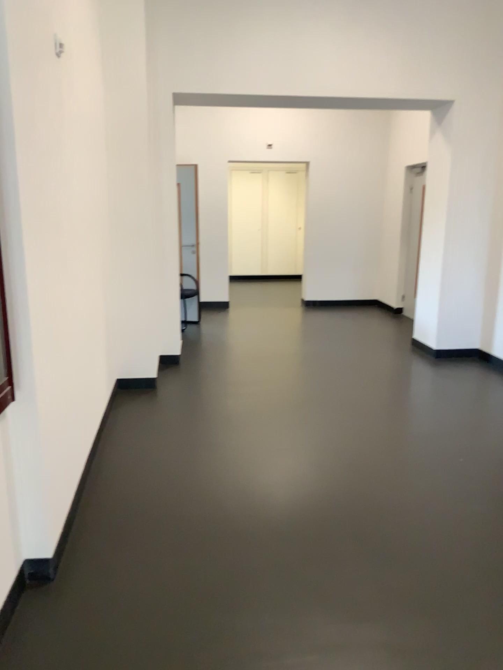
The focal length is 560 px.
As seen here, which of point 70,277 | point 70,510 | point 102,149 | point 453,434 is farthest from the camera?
point 102,149

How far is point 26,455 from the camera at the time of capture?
2.12m

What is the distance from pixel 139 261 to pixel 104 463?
5.72 feet

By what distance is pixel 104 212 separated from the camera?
413cm

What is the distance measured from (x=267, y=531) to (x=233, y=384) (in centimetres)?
217

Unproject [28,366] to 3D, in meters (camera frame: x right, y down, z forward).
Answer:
(-0.83, 0.12, 2.06)

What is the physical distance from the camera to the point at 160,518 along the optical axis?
8.79 ft

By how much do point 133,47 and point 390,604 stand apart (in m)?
3.87

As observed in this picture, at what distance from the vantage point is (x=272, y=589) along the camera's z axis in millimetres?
2195

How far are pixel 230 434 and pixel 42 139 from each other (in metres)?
2.15

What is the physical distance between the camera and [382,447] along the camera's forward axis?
3492 mm

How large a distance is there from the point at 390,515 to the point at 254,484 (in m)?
0.73

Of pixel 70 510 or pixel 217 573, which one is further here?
pixel 70 510

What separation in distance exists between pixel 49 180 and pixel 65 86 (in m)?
0.66

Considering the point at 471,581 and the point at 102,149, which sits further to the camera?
the point at 102,149

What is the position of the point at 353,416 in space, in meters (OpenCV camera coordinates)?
(0.73, 0.60, 4.01)

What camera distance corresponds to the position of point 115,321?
4305 mm

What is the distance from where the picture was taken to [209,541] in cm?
250

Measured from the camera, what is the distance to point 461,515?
2.72m

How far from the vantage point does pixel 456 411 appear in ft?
13.6

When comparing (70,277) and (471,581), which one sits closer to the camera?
(471,581)

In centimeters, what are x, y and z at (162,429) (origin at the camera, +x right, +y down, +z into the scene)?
(-61, 65, 374)

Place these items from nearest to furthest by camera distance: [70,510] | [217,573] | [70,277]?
[217,573], [70,510], [70,277]
